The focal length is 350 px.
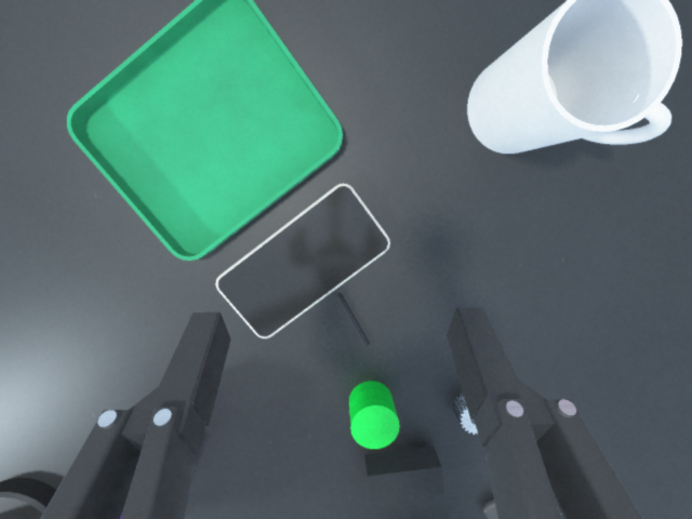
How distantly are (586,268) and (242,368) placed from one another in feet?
1.099

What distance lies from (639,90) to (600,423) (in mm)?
315

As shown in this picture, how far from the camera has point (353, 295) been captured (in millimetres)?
318

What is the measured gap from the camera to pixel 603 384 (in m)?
0.343

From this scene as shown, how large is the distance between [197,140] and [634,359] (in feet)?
1.491

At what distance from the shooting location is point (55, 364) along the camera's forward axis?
1.055 feet

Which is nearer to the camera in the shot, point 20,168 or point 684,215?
point 20,168

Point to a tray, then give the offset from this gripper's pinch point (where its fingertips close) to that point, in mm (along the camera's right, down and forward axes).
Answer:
[205,125], offset (-113, -135, 152)

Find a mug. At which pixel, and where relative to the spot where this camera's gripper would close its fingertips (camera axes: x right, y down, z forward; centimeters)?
(586, 75), offset (17.8, -15.9, 11.9)

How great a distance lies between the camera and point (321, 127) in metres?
0.288

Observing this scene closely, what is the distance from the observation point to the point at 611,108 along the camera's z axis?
8.91 inches

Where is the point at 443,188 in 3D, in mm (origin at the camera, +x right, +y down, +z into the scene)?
(86, -62, 303)

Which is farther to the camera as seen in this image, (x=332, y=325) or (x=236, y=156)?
(x=332, y=325)

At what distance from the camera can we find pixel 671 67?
0.190 metres

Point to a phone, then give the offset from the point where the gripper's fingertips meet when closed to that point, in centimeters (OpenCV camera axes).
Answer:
(304, 262), offset (-3.4, -2.2, 17.0)

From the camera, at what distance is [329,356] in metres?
0.329

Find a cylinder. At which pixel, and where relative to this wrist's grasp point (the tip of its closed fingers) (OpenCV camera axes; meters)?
(373, 415), offset (0.026, 0.110, 0.164)

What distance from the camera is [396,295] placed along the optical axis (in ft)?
1.049

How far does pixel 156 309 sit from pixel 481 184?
0.313m

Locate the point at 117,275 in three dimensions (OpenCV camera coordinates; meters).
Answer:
(-0.204, 0.014, 0.308)
